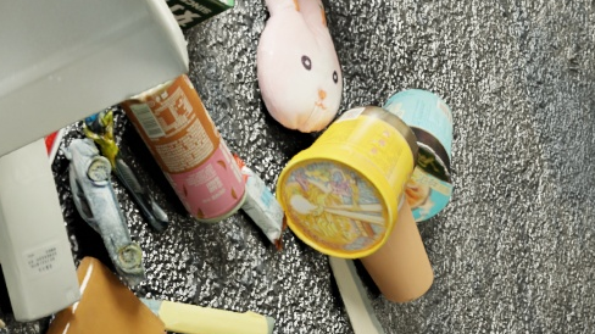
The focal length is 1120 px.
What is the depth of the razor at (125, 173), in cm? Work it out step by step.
Edge pixels: (97, 113), (158, 232)
Real size parallel to the image plane ~ 10.8 cm
Apparent size = sqrt((158 - 97)**2 + (232 - 113)**2) = 134 px
Depth = focal length * real size / apparent size = 1120 * 10.8 / 134 = 90.3 cm
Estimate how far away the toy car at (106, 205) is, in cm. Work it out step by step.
Edge pixels: (77, 138), (131, 286)
Real size parallel to the image plane ~ 12.1 cm
Apparent size = sqrt((131 - 77)**2 + (286 - 138)**2) = 158 px
Depth = focal length * real size / apparent size = 1120 * 12.1 / 158 = 85.8 cm
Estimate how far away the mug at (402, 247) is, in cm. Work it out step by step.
Edge pixels: (400, 202), (430, 287)
Real size parallel to the image plane ~ 9.5 cm
Apparent size = sqrt((430 - 400)**2 + (287 - 202)**2) = 90 px
Depth = focal length * real size / apparent size = 1120 * 9.5 / 90 = 118.2 cm
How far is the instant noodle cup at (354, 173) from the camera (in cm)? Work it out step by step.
Edge pixels: (353, 108), (353, 259)
Real size parallel to the image plane ~ 14.6 cm
Apparent size = 259 - 108 = 151 px
Depth = focal length * real size / apparent size = 1120 * 14.6 / 151 = 108.3 cm
